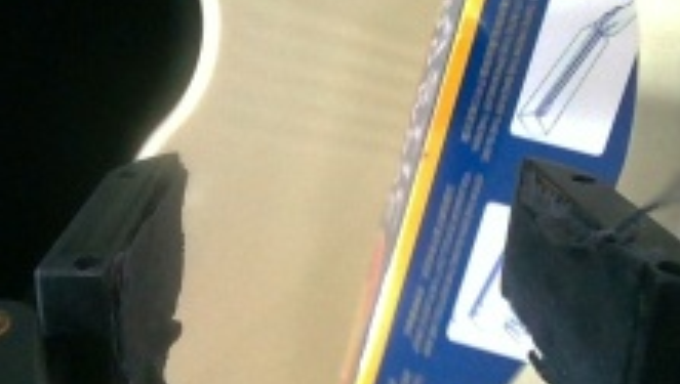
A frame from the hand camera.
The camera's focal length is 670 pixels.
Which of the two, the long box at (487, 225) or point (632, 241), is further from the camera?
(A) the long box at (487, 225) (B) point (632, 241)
(A) the long box at (487, 225)
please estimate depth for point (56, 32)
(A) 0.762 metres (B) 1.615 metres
(A) 0.762 metres
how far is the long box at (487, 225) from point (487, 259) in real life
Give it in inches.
0.3 inches
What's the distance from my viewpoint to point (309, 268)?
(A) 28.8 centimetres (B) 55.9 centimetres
(A) 28.8 centimetres
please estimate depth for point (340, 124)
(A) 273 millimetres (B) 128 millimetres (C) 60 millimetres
(A) 273 millimetres
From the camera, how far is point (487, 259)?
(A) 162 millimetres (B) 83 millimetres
(A) 162 millimetres
